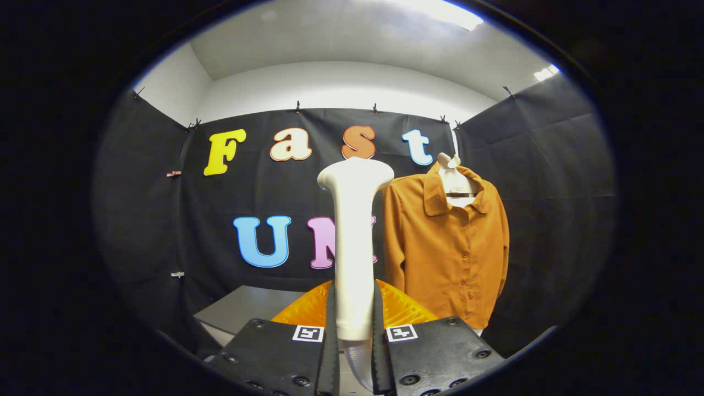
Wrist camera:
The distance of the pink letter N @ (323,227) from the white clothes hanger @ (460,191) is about 68.0 centimetres.
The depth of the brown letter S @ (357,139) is 100.6 centimetres.
